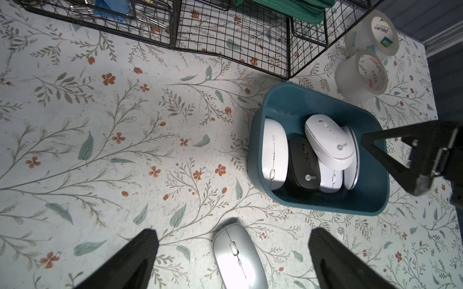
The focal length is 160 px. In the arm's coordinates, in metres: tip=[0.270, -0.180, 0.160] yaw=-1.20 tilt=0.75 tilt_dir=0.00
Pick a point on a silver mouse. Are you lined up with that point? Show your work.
Silver mouse: pixel (235, 253)
Where the gripper would land, going straight down: (197, 204)
Error right in the image ≈ 0.049 m
Error up in the image ≈ -0.058 m
Image right, in the arm's axes = (cos(yaw), sin(yaw)) = (cos(-1.20), sin(-1.20)) = (0.362, -0.932)
Image up, in the arm's axes = (-sin(yaw), cos(yaw)) = (0.932, 0.362)
Move = error right · image right + error up · image up = 0.049 · (0.362, -0.932) + (-0.058) · (0.932, 0.362) = (-0.036, -0.067) m
Goal = tip + move = (0.270, -0.180) + (-0.036, -0.067) = (0.234, -0.247) m
Distance to move = √((-0.036)² + (-0.067)²) = 0.076 m
Lined up (within 0.02 m)? 0.076 ≥ 0.02, so no
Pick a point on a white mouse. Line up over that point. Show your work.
White mouse: pixel (331, 145)
Where the gripper would land, going straight down: (197, 204)
Error right in the image ≈ 0.202 m
Error up in the image ≈ 0.083 m
Image right, in the arm's axes = (cos(yaw), sin(yaw)) = (cos(-1.20), sin(-1.20)) = (0.362, -0.932)
Image up, in the arm's axes = (-sin(yaw), cos(yaw)) = (0.932, 0.362)
Move = error right · image right + error up · image up = 0.202 · (0.362, -0.932) + 0.083 · (0.932, 0.362) = (0.150, -0.158) m
Goal = tip + move = (0.270, -0.180) + (0.150, -0.158) = (0.420, -0.338) m
Distance to move = √(0.150² + (-0.158)²) = 0.218 m
Lined up to begin with (within 0.02 m)? 0.218 ≥ 0.02, so no
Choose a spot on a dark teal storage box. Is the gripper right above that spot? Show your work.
Dark teal storage box: pixel (291, 102)
Where the gripper would land, going straight down: (197, 204)
Error right in the image ≈ 0.146 m
Error up in the image ≈ 0.151 m
Image right, in the arm's axes = (cos(yaw), sin(yaw)) = (cos(-1.20), sin(-1.20)) = (0.362, -0.932)
Image up, in the arm's axes = (-sin(yaw), cos(yaw)) = (0.932, 0.362)
Move = error right · image right + error up · image up = 0.146 · (0.362, -0.932) + 0.151 · (0.932, 0.362) = (0.194, -0.081) m
Goal = tip + move = (0.270, -0.180) + (0.194, -0.081) = (0.464, -0.261) m
Distance to move = √(0.194² + (-0.081)²) = 0.210 m
Lined up (within 0.02 m)? 0.210 ≥ 0.02, so no
